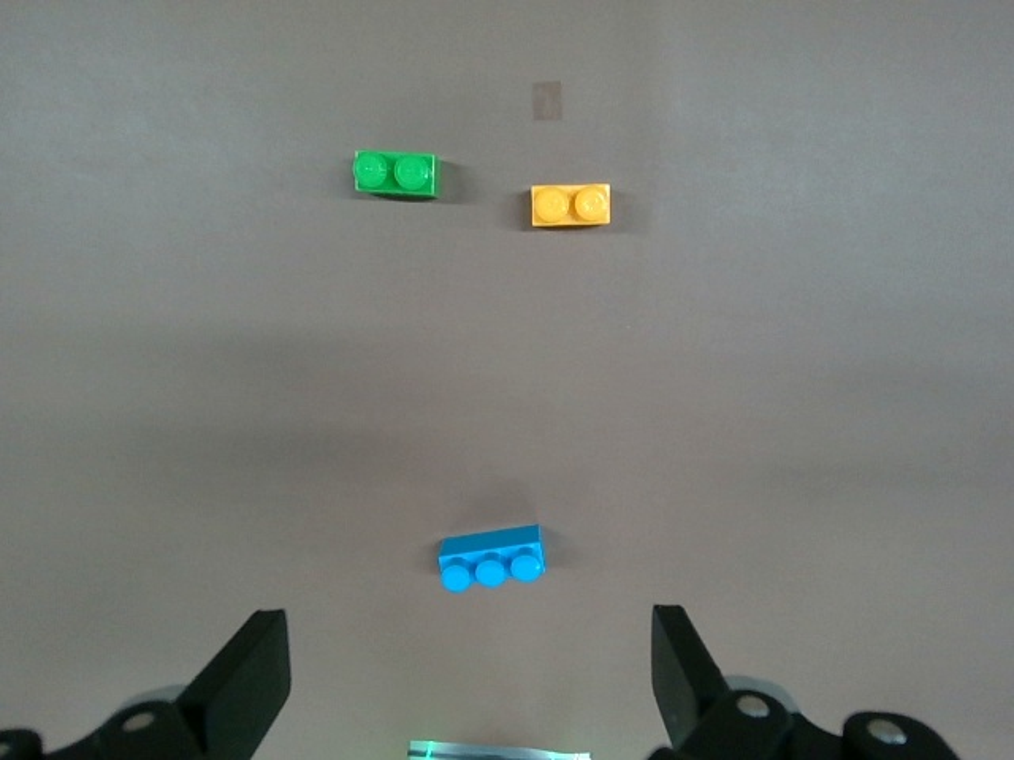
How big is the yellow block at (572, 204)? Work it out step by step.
True span: about 6.0 cm
Endpoints: (533, 206), (610, 204)
Span in pixels = sqrt((610 - 533)^2 + (206 - 204)^2) = 77 px
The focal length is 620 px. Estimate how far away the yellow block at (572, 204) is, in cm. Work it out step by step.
Depth = focal length * true span / span in pixels = 620 * 6.0 / 77 = 48.3 cm
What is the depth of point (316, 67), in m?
0.50
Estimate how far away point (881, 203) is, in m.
0.52
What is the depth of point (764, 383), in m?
0.55
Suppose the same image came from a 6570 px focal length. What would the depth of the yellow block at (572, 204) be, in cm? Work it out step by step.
Depth = focal length * true span / span in pixels = 6570 * 6.0 / 77 = 511.9 cm
